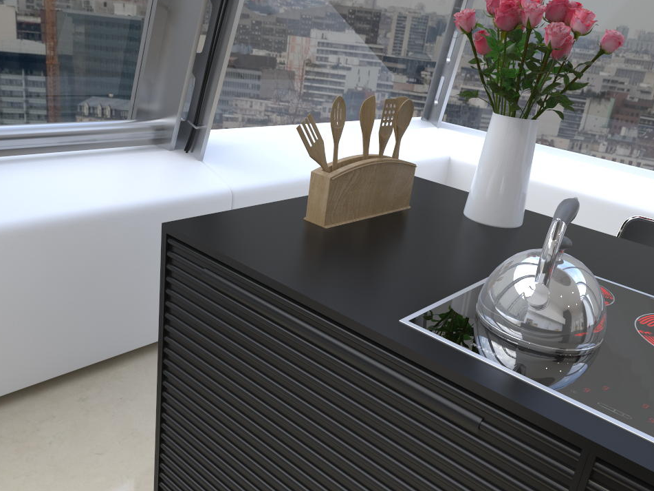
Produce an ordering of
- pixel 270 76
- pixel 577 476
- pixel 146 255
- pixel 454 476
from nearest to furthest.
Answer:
1. pixel 577 476
2. pixel 454 476
3. pixel 146 255
4. pixel 270 76

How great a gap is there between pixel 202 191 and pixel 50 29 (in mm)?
762

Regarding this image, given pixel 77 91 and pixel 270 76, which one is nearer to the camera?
pixel 77 91

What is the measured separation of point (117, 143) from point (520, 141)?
5.14 feet

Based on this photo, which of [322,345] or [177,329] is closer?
[322,345]

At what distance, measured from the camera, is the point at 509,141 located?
5.13 ft

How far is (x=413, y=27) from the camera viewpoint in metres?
3.58

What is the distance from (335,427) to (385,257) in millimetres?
383

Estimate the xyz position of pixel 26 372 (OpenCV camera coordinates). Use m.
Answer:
(-0.99, 0.42, 2.01)

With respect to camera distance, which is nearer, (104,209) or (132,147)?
(104,209)

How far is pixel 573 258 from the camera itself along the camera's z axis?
106cm

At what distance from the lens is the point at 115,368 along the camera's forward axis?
7.52 feet

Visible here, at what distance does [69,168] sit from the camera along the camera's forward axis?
2.16 m

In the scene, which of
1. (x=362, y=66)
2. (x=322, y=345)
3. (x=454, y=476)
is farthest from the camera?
(x=362, y=66)

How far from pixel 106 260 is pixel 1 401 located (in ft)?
1.89

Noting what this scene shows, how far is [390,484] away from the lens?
105 centimetres

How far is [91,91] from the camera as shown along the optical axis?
235cm

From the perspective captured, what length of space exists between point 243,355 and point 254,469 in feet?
0.85

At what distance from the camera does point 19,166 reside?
81.2 inches

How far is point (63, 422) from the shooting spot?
197 cm

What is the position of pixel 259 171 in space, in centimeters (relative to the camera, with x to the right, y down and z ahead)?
(-29, -32, 265)

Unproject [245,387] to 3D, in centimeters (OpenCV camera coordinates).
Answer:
(-17, 30, 127)

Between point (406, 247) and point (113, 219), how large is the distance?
1.14m
